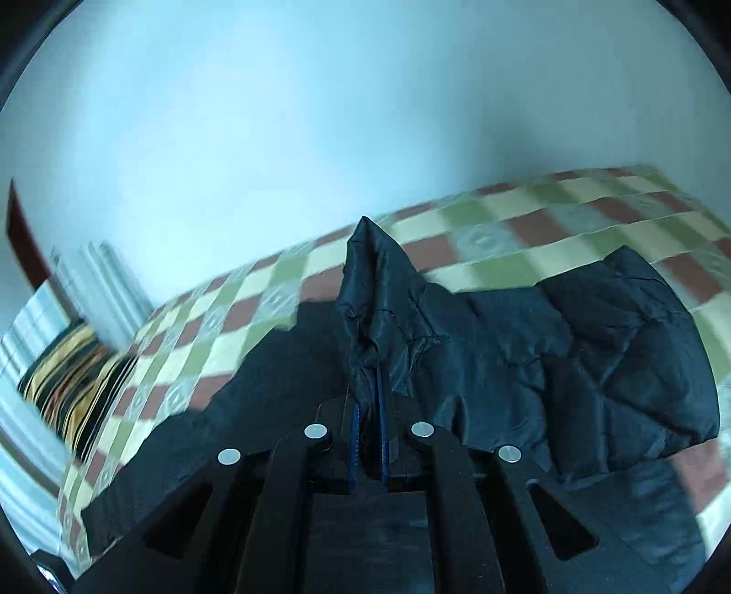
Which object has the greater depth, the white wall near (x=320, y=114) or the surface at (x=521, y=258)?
the white wall near (x=320, y=114)
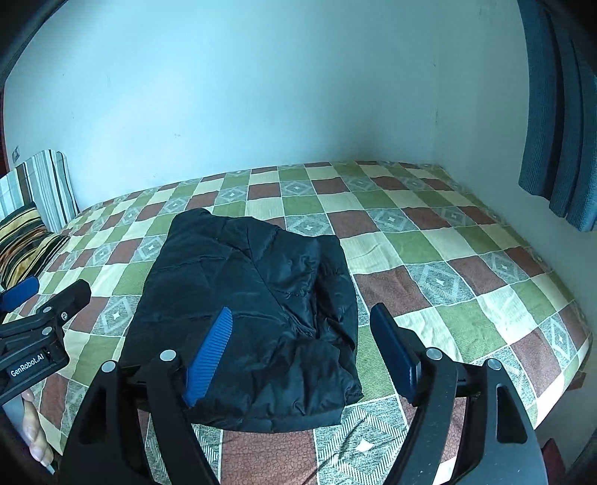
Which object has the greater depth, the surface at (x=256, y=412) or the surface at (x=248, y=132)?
the surface at (x=248, y=132)
